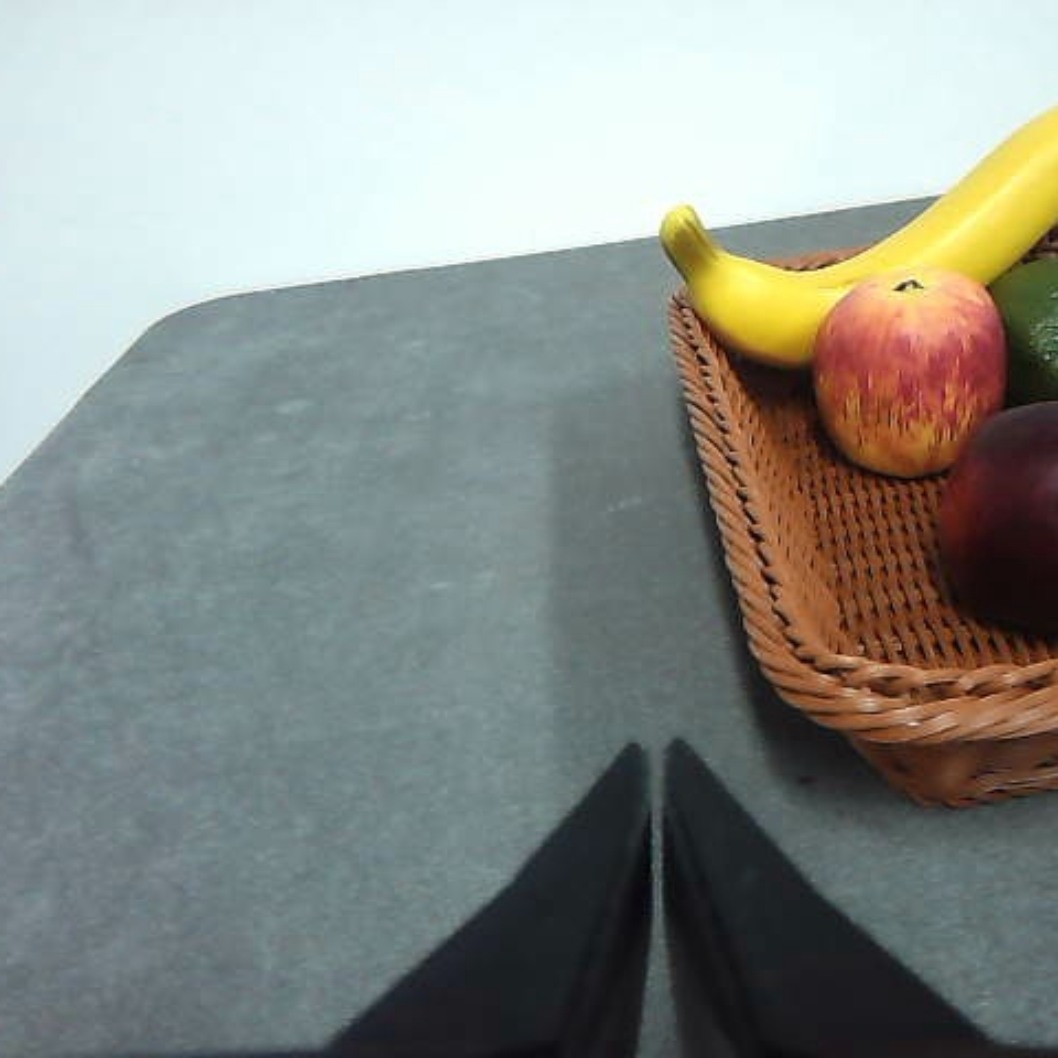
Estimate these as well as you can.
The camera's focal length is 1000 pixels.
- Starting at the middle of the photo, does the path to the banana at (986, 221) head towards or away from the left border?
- Away from.
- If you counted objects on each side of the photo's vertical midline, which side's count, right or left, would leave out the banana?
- Left.
